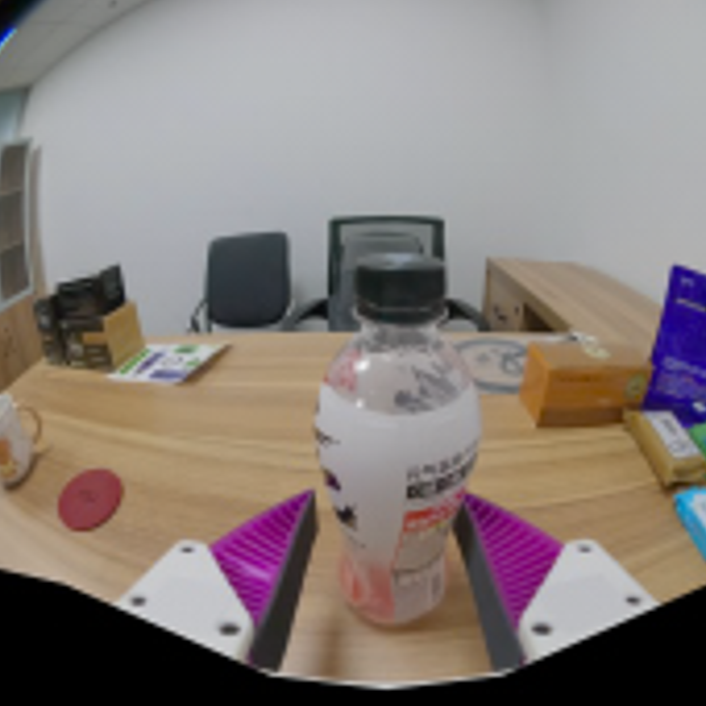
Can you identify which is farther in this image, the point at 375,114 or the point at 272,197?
the point at 272,197

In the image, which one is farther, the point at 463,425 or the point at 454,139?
the point at 454,139

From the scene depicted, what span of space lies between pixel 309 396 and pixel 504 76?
173.1 centimetres

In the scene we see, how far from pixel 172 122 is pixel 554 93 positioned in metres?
1.93

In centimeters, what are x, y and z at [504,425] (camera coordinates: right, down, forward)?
(16.3, 7.9, 36.4)

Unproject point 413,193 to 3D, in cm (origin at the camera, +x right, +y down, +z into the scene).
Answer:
(25.8, -72.0, 150.7)

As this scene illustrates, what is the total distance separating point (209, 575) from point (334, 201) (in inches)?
64.97

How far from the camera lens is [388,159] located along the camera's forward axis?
4.783ft

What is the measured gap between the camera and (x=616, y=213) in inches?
39.10

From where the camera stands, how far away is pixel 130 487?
291 mm

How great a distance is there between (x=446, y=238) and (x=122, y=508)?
63.14 inches

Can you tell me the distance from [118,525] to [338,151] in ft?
5.30

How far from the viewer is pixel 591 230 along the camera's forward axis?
1.19m

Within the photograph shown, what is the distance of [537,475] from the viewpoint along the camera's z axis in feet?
0.95

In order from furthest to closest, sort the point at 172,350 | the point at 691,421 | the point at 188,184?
the point at 188,184
the point at 172,350
the point at 691,421

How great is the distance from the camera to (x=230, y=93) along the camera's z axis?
135.6 centimetres

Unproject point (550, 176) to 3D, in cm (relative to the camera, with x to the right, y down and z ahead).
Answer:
(91.3, -85.2, 138.9)

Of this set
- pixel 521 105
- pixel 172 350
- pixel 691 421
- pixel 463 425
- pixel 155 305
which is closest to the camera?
pixel 463 425

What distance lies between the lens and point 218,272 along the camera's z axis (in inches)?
56.86

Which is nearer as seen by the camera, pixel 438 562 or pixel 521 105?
pixel 438 562

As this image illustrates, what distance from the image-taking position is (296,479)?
1.026ft

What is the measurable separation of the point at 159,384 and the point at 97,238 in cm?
187.8

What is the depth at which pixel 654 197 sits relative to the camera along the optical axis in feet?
2.48
